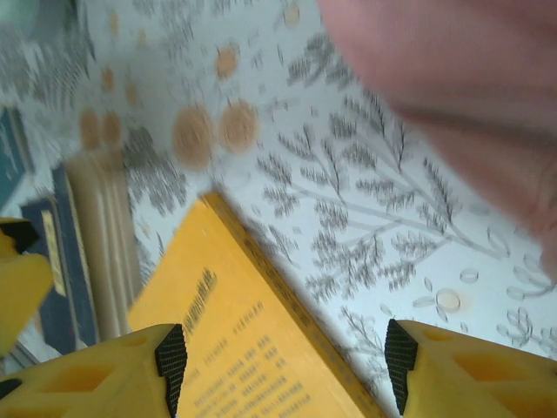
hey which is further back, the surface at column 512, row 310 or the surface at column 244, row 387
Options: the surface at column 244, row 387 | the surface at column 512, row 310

the surface at column 244, row 387

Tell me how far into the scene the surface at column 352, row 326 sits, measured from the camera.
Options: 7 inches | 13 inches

7 inches

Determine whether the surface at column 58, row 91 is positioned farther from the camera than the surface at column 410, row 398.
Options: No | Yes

Yes

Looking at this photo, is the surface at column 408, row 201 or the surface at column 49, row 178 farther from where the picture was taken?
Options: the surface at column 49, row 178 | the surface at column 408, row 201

the surface at column 49, row 178

